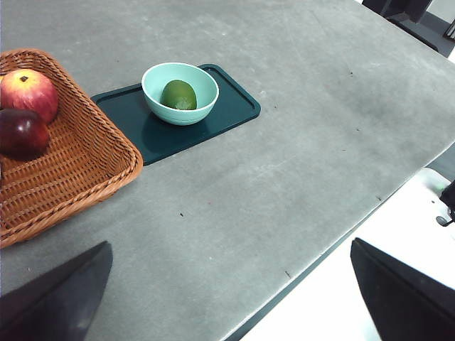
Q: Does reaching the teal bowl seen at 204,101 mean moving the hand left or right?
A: left
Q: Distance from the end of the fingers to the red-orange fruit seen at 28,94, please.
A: 41.4 centimeters
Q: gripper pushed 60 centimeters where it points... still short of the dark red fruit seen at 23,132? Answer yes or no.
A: no
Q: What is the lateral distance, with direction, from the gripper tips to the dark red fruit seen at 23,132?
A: left 25.3 centimeters
